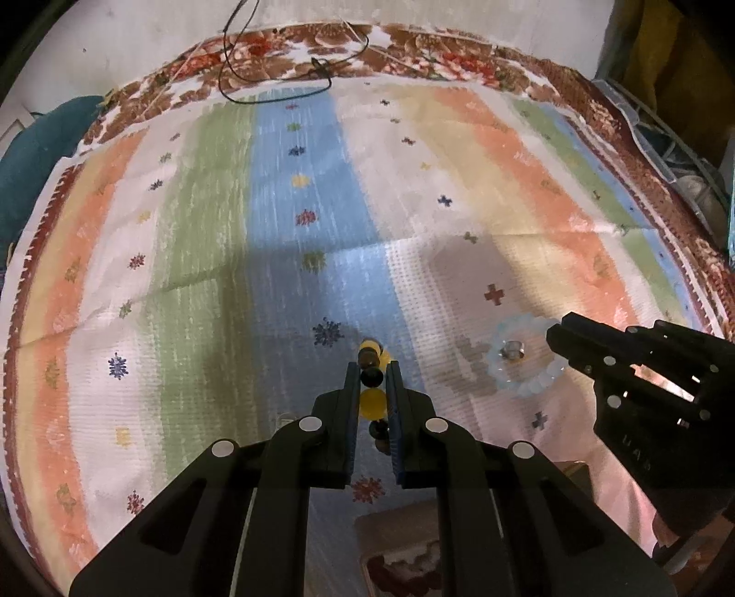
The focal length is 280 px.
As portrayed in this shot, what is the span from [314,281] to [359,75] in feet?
1.593

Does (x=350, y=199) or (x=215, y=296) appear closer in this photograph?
(x=215, y=296)

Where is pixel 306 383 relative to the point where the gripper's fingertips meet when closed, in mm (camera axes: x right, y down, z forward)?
(-46, 21, 59)

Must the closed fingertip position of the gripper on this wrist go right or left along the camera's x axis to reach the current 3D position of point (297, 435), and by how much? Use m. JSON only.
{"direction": "left", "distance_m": 0.021}

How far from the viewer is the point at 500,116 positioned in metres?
0.413

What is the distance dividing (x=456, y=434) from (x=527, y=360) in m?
0.172

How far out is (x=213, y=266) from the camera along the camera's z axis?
22.0 cm

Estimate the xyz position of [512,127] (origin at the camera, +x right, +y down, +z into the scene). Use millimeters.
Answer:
(257, -321, 398)

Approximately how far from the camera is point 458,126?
0.362 metres

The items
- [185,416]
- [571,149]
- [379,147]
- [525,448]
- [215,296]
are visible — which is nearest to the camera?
[525,448]

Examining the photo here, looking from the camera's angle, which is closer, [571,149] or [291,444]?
[291,444]

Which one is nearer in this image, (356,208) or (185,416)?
(185,416)

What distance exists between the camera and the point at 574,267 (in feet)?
0.852

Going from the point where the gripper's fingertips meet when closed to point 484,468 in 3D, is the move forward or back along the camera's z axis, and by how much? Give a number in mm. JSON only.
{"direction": "back", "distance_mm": 73}

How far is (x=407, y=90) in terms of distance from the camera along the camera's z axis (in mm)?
410

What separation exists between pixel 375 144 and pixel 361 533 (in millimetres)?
390

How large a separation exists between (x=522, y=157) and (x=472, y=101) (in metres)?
0.187

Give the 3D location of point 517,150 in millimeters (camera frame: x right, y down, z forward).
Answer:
(231, -242, 359)

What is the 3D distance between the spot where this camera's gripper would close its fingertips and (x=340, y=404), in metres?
0.042

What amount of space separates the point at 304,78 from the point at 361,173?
1.123 ft

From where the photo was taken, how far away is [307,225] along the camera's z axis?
24.7 centimetres

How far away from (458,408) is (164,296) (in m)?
0.259

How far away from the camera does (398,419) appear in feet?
0.270

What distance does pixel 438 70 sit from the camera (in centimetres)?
47.4

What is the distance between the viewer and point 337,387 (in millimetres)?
190

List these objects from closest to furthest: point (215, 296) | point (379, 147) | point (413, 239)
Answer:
point (215, 296) < point (413, 239) < point (379, 147)

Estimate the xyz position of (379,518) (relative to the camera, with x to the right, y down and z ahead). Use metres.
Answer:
(0.005, 0.145, 0.150)
